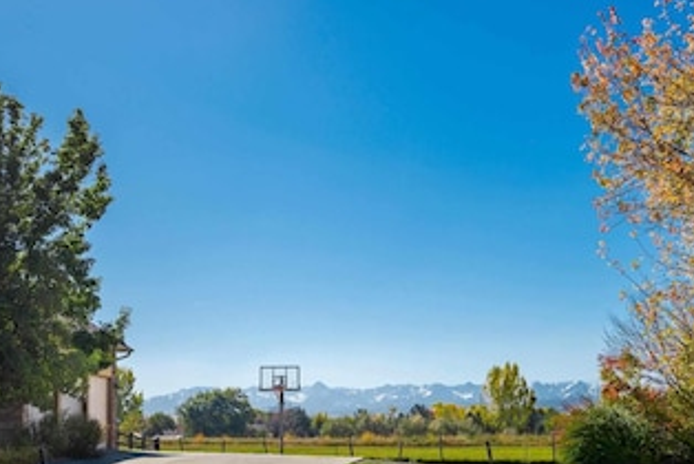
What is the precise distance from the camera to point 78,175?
25722 millimetres

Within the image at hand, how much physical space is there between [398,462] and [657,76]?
16.8 meters

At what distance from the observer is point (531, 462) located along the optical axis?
34.7 metres

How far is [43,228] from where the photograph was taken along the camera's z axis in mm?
25218

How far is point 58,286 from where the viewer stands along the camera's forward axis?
81.0ft

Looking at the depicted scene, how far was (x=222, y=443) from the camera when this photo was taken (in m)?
46.9

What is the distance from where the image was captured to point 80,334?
2621 centimetres

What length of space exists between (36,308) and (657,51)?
15521 millimetres

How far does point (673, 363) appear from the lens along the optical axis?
17.7 m

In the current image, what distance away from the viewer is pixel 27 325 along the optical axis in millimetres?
23893

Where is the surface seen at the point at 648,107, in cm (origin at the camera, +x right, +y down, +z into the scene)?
(528, -217, 1718)

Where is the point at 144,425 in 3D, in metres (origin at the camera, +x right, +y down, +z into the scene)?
(-13.64, 13.07, 65.15)

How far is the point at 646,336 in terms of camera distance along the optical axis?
34944 millimetres

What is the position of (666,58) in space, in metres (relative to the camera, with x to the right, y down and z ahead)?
(5.70, -3.08, 17.58)
